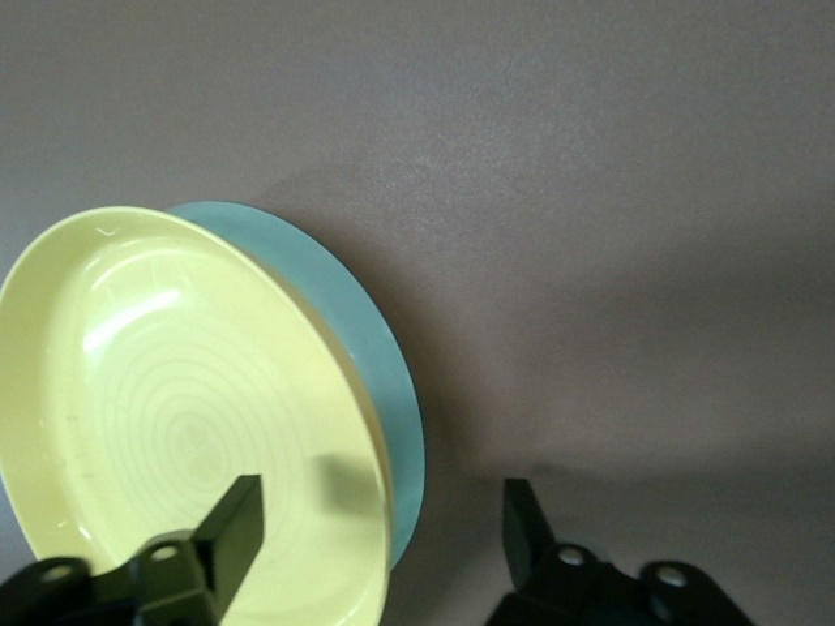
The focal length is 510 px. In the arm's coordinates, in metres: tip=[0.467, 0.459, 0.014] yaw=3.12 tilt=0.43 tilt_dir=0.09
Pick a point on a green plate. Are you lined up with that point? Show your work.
Green plate: at (372, 359)
Going straight down, the gripper lands at: (403, 482)
Offset right in the image ≈ -0.012 m
Offset up in the image ≈ 0.043 m
Image right, in the arm's axes = (cos(yaw), sin(yaw)) = (cos(3.12), sin(3.12)) = (-1.000, 0.022)
Image up, in the arm's axes = (-sin(yaw), cos(yaw)) = (-0.022, -1.000)
Move = offset right × image right + offset up × image up = -0.012 × (-1.000, 0.022) + 0.043 × (-0.022, -1.000) = (0.011, -0.043) m
New position = tip + move = (0.467, 0.459) + (0.011, -0.043) = (0.478, 0.416) m
Distance to move = √(0.011² + (-0.043)²) = 0.044 m
Lined up (within 0.02 m)? 0.044 ≥ 0.02, so no
